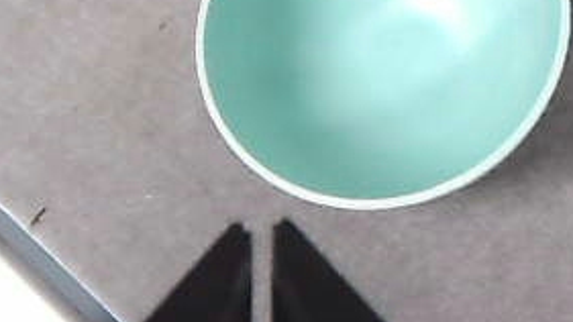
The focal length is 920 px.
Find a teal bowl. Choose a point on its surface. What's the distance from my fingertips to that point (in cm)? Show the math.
Where the fingertips would meet: at (264, 252), depth: about 12.3 cm
Teal bowl: at (384, 29), depth: about 34.4 cm
Forward = object depth - fingertip depth = 34.4 - 12.3 = 22.1 cm
Right of the fingertips: about 4.7 cm
Down from the fingertips: about -3.1 cm
Straight-line distance = sqrt(forward^2 + right^2 + down^2) = sqrt(22.1^2 + 4.7^2 + (-3.1)^2) = 22.8 cm
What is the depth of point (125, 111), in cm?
37.4
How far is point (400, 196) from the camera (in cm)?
27.0
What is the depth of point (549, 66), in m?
0.268
